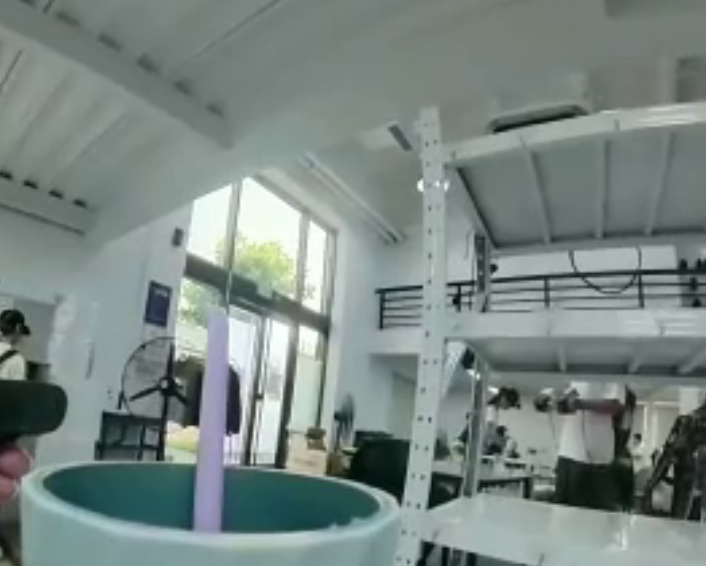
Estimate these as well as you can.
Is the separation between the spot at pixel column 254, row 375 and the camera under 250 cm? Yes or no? no
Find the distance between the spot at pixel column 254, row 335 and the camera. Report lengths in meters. 5.067
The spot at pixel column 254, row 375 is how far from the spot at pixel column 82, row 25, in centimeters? 423.6
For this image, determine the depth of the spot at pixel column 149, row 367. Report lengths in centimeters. 311.7
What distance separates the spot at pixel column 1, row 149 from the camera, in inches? 87.1
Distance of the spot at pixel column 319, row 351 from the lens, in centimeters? 596.9
